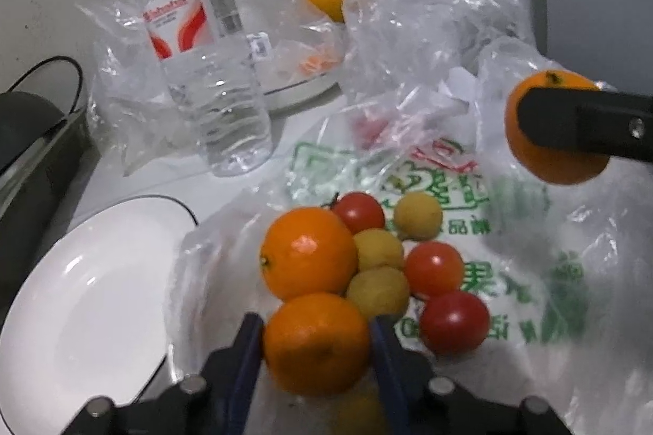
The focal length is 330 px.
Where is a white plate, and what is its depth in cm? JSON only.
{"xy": [84, 332], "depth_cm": 16.1}
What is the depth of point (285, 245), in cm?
13.0
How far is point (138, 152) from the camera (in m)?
0.32
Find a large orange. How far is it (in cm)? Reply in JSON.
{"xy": [315, 337], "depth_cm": 10.2}
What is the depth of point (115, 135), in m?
0.29
